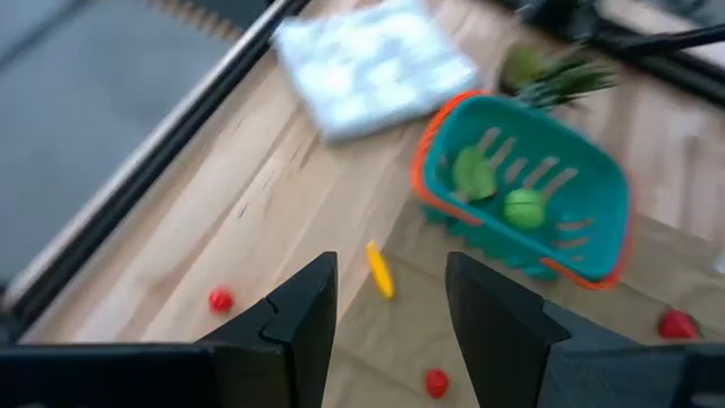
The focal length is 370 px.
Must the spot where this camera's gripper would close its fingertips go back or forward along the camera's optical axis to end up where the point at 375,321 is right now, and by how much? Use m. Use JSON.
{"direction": "forward", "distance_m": 0.290}

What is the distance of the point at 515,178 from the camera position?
492 mm

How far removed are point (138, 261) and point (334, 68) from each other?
337mm

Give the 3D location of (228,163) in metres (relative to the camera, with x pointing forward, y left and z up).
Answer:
(0.451, 0.168, 0.054)

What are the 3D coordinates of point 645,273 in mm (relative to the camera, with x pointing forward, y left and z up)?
(468, -361, -85)

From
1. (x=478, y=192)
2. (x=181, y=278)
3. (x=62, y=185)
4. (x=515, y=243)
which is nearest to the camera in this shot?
(x=515, y=243)

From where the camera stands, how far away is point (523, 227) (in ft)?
1.470

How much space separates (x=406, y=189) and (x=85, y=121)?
61.93 inches

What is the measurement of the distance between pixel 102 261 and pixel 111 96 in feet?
4.842

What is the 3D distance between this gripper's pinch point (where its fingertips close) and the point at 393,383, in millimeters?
312

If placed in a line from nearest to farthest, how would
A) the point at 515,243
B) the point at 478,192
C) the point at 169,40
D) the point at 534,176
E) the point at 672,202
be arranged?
1. the point at 515,243
2. the point at 478,192
3. the point at 534,176
4. the point at 672,202
5. the point at 169,40

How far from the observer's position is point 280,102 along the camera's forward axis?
0.496m

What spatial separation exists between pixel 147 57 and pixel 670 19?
1.836 meters

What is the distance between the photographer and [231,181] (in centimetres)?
44.2

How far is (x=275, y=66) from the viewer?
0.519 metres

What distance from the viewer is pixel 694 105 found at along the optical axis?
2.017 ft

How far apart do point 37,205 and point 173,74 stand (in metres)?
0.736

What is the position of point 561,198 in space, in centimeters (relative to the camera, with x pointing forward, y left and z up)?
(47.7, -25.7, 1.1)

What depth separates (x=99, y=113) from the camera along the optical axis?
148.5 centimetres

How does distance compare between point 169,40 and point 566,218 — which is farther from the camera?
point 169,40

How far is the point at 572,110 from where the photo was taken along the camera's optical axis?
571 mm

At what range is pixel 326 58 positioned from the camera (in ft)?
1.659

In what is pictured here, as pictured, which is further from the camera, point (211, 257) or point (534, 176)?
point (534, 176)

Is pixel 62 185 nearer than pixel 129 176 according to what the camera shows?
No

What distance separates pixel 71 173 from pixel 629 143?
171.5 cm

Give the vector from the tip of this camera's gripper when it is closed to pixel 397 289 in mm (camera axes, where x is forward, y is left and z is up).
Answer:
(308, -27, -74)

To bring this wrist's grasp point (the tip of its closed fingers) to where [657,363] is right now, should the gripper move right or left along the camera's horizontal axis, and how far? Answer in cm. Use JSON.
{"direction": "right", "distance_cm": 2.2}
